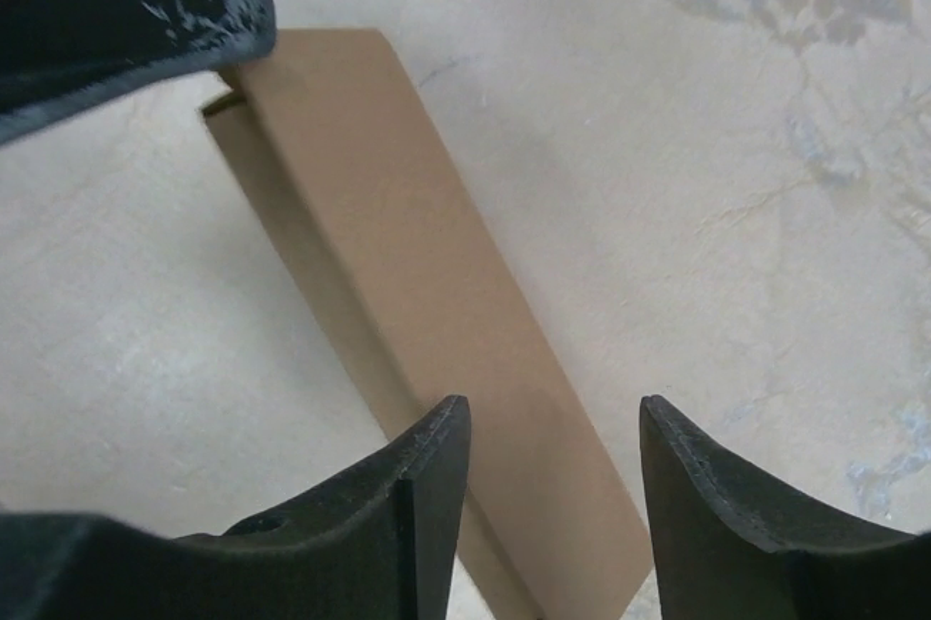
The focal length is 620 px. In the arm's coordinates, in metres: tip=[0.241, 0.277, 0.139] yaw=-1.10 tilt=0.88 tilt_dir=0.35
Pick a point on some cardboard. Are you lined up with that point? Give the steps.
Cardboard: pixel (319, 126)
Going straight down, the gripper lands at: (537, 392)
Gap right in the picture ≈ -0.058 m
Gap up in the picture ≈ 0.071 m
Picture right, in the arm's axes = (cos(yaw), sin(yaw)) = (cos(-1.10), sin(-1.10)) = (0.454, -0.891)
Picture up, in the arm's axes = (-sin(yaw), cos(yaw)) = (0.891, 0.454)
Move = gap right · picture right + gap up · picture up = -0.058 · (0.454, -0.891) + 0.071 · (0.891, 0.454) = (0.037, 0.084) m
Target = tip + move = (0.241, 0.277) + (0.037, 0.084) = (0.278, 0.361) m
Distance to move = √(0.037² + 0.084²) = 0.092 m
Lined up (within 0.02 m)? 0.092 ≥ 0.02, so no
